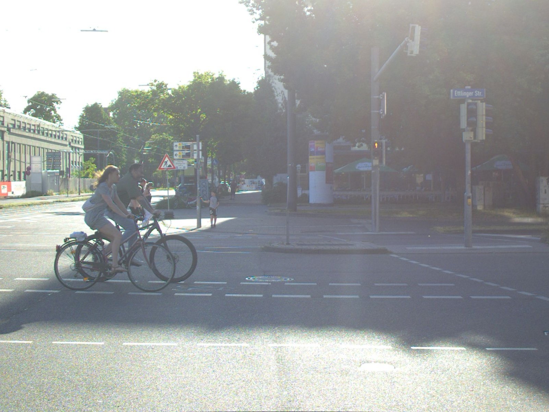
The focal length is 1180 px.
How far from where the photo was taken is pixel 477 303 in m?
15.8

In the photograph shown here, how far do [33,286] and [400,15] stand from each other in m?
29.4

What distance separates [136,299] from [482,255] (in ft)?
32.4

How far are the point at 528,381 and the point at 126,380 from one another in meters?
3.28

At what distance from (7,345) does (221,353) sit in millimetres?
2032

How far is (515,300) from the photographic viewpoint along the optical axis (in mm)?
16202

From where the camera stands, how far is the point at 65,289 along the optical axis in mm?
16727

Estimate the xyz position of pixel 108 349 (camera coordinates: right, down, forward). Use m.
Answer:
(-1.57, 1.35, 11.15)

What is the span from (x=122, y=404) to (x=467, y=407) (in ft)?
8.26

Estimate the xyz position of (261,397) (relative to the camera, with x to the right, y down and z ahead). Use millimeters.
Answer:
(-95, 1406, 8706)

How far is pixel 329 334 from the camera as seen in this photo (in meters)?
12.4

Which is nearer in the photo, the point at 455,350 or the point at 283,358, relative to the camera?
the point at 283,358

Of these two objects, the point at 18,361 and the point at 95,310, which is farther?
the point at 95,310

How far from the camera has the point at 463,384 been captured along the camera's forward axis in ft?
31.2

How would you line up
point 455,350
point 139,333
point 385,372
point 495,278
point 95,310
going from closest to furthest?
1. point 385,372
2. point 455,350
3. point 139,333
4. point 95,310
5. point 495,278

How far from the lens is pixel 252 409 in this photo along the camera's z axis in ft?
27.4

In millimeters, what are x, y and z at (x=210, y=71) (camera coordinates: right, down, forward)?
(-4345, -9059, 79935)

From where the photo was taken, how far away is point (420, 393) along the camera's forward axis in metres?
9.17

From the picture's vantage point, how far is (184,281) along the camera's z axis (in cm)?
1851

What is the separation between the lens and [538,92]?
4458 centimetres

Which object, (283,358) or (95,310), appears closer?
(283,358)

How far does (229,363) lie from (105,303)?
514 cm

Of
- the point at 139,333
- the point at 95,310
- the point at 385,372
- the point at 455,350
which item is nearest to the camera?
the point at 385,372
